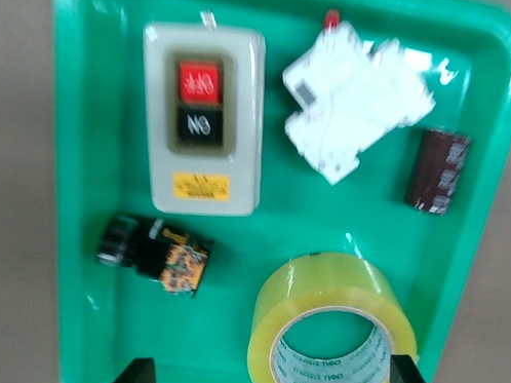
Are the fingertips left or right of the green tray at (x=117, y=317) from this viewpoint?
right
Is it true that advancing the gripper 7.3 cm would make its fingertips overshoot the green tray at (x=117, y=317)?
no
